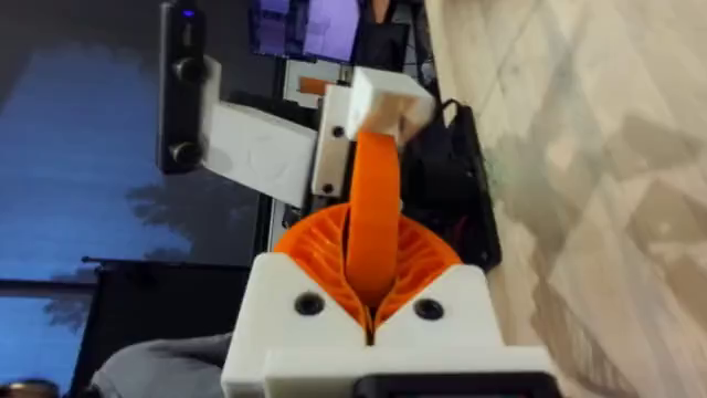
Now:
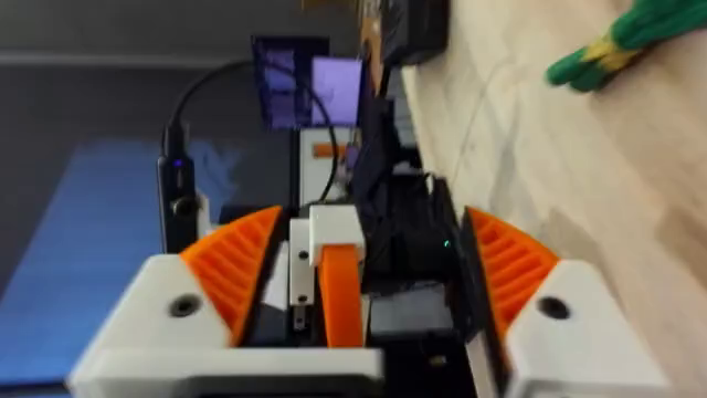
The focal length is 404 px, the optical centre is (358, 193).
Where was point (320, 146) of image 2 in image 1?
[308, 80]
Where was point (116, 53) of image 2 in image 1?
out of view
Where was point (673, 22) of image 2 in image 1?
out of view
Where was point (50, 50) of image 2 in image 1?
out of view
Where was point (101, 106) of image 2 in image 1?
[66, 1]
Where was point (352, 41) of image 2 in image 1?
out of view
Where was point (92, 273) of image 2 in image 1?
[49, 183]
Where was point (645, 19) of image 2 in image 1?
out of view
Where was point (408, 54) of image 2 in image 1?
out of view
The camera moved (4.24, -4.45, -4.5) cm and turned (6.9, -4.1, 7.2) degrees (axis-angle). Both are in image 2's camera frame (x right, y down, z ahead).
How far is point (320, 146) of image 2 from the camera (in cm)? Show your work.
Match in image 1: (308, 80)
Lens distortion: small
With the camera's turn undone = (308, 80) rotated by (-6.9, 4.1, -7.2) degrees = (328, 137)
Disparity in y = 137 - 146 = -9 px, too small to triangulate
Depth ≈ 236.0 cm
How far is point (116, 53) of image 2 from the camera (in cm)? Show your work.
Match in image 1: out of view, so can't triangulate
Depth ≈ 238.1 cm
